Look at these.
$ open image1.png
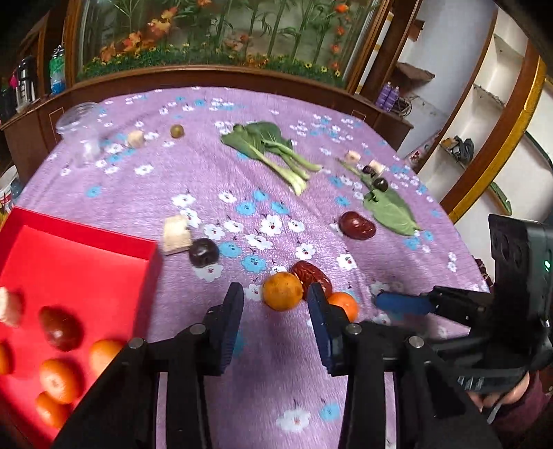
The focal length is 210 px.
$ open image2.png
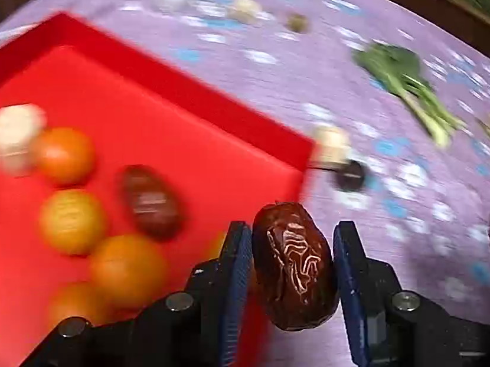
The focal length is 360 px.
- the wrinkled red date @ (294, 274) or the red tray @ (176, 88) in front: The wrinkled red date
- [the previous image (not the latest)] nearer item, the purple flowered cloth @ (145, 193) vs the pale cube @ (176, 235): The pale cube
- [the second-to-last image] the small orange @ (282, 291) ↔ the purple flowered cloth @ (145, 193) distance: 19 centimeters
